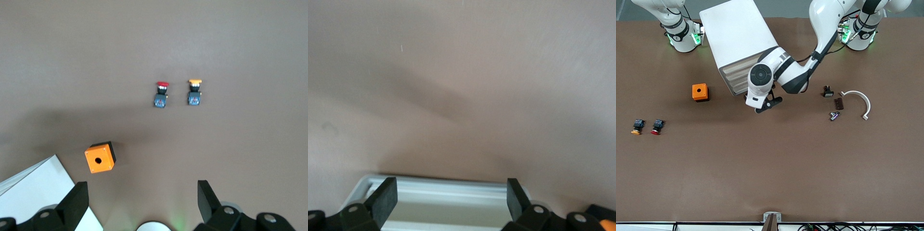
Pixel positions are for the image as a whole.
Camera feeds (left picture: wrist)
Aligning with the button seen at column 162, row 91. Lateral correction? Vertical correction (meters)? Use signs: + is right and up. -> (0.037, 0.087)
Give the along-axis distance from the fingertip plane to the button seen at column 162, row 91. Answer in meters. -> 0.426
